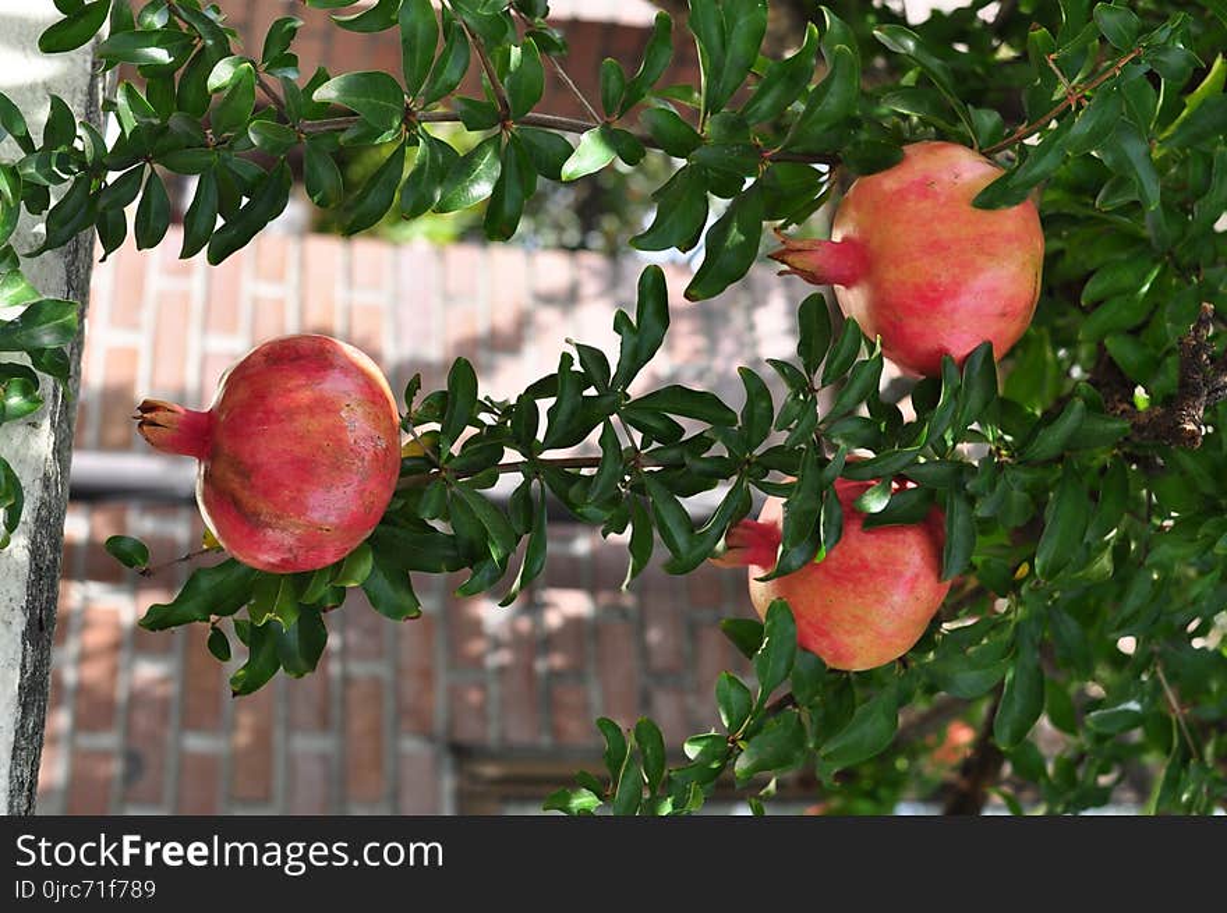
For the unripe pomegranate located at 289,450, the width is 0.094 metres.
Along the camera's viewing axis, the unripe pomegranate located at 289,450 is 0.889 metres out.
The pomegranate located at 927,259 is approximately 0.099 metres in width.
